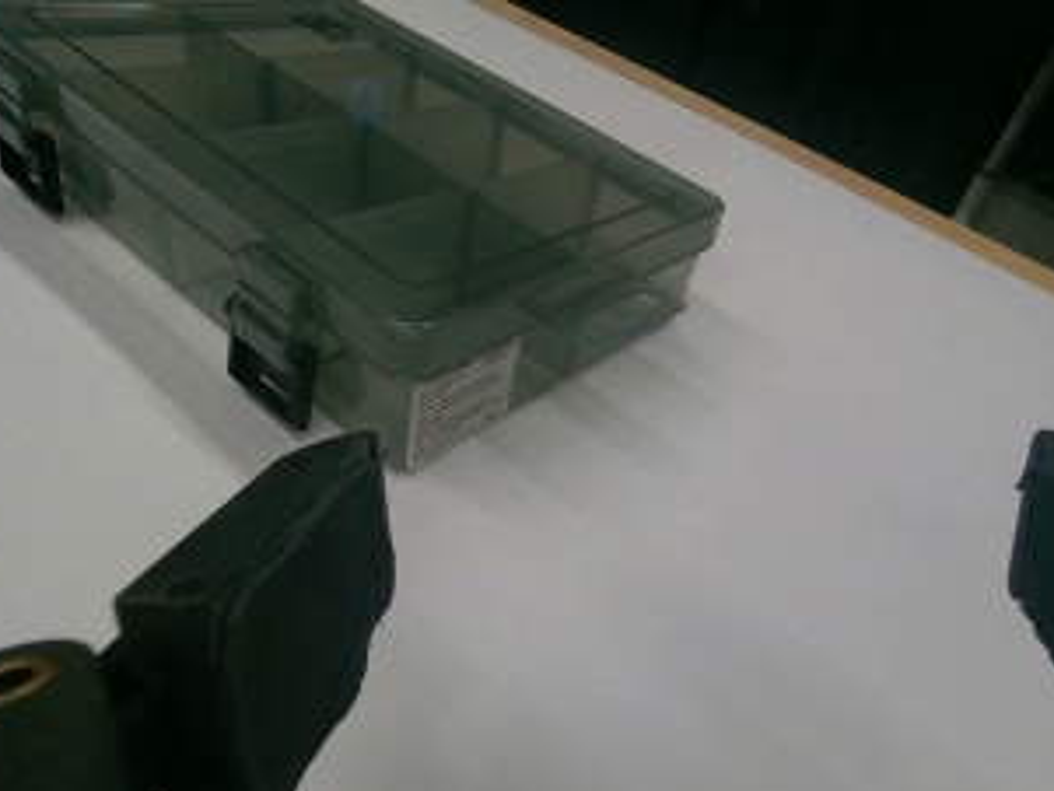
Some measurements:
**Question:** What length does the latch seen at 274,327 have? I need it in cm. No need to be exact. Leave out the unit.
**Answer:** 4

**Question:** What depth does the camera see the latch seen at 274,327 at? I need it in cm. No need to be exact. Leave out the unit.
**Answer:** 18

